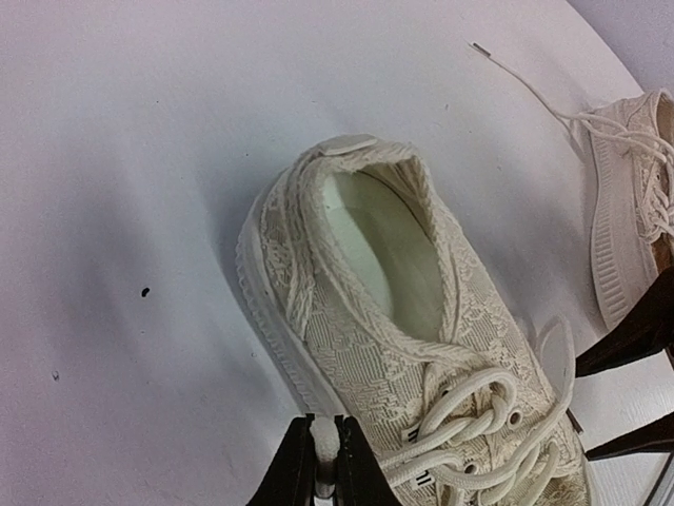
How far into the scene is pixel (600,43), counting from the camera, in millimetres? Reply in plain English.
From the viewpoint of this photo, pixel (600,43) is 395 millimetres away.
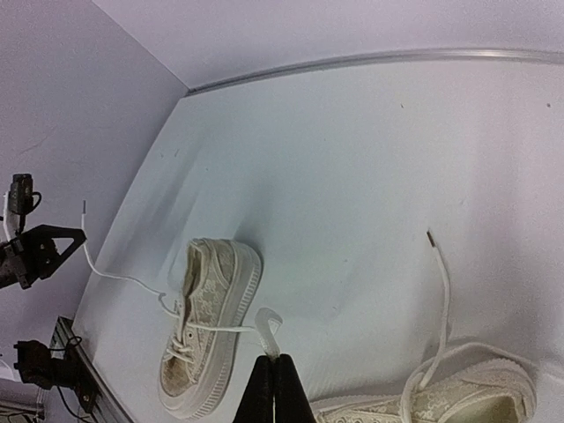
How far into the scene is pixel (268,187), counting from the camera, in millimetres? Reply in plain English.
From the viewpoint of this photo, pixel (268,187) is 450 millimetres away.
